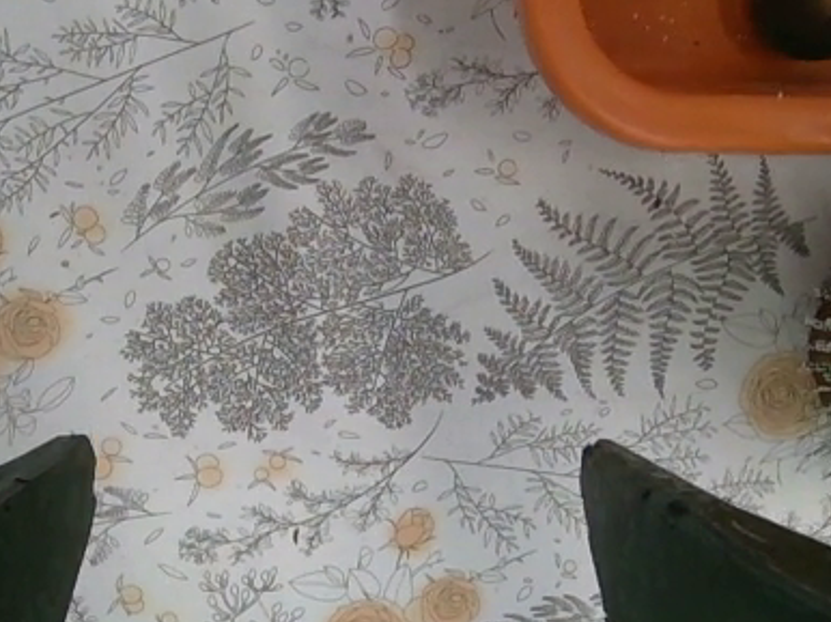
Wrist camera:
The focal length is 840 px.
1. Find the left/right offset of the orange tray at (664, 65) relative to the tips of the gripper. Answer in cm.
right by 12.9 cm
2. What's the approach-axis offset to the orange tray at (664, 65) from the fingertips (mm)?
approx. 220 mm
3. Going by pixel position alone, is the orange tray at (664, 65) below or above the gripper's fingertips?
above
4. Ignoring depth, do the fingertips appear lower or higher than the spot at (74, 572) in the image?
higher
